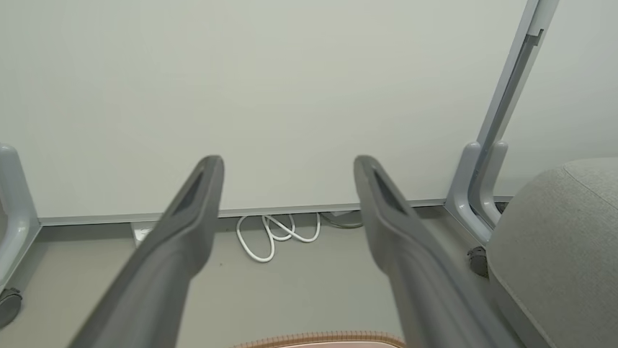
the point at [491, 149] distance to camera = 84 cm
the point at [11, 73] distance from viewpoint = 53 cm
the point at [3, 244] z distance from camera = 61 cm
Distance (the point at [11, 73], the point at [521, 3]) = 91 cm
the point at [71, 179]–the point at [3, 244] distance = 16 cm
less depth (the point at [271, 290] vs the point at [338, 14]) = The point at [338, 14]
